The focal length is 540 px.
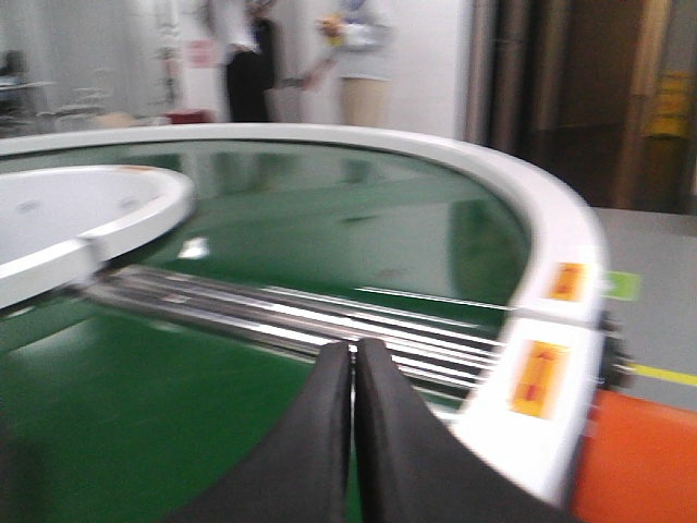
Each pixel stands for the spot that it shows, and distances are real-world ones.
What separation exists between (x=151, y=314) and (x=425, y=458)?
1.688 feet

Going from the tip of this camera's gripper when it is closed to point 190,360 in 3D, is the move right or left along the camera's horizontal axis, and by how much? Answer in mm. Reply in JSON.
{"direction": "left", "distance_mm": 135}

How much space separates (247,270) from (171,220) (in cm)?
19.9

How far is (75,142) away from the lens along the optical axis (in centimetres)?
153.4

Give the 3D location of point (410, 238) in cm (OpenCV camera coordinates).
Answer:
(8.2, -0.7, 70.7)

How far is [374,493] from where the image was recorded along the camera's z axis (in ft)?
0.33

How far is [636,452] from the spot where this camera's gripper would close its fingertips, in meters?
0.28

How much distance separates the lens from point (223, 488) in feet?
0.23

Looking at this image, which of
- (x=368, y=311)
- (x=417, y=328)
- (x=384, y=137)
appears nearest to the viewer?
(x=417, y=328)

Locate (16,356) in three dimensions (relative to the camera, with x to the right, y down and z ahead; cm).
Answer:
(-29.6, 10.2, 48.5)

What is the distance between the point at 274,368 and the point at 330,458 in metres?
0.36

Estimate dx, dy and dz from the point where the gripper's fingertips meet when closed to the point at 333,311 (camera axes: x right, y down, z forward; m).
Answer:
(-0.014, 0.037, 0.409)

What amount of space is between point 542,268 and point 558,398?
0.601 feet

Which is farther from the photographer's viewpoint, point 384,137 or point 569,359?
point 384,137

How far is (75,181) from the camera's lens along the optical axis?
3.397ft

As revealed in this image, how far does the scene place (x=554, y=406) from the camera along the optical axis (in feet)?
1.04

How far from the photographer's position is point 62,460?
35.9 centimetres

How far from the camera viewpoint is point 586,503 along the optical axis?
311 millimetres

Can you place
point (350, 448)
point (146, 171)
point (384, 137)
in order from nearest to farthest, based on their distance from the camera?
point (350, 448), point (146, 171), point (384, 137)

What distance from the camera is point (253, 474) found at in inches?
2.90

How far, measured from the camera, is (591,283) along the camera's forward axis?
45.7 centimetres

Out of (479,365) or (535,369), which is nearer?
(535,369)

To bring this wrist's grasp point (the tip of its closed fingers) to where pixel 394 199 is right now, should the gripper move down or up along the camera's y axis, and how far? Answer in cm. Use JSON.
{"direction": "up", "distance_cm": 10.1}

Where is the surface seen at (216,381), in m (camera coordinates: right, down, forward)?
(-0.105, 0.110, 0.429)

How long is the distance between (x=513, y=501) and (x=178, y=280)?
1.958ft

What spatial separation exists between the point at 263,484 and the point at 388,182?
0.92 m
